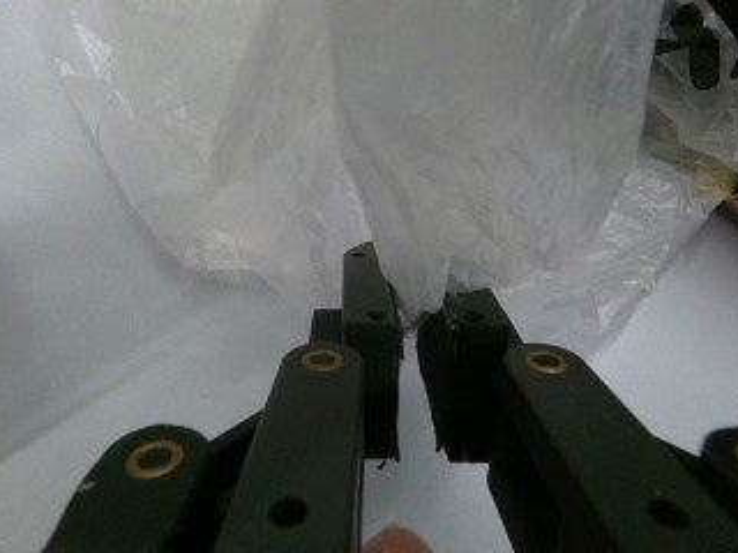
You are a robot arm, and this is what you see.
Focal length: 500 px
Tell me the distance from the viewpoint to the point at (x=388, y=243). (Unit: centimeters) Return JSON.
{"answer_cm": 9.1}
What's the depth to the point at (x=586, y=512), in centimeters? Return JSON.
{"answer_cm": 5.0}
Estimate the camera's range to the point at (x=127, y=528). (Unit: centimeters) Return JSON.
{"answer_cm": 4.6}
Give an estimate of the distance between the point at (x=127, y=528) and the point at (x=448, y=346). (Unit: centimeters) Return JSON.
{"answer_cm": 5.0}
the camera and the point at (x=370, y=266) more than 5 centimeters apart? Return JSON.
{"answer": true}
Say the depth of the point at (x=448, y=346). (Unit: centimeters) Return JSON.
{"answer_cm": 8.0}
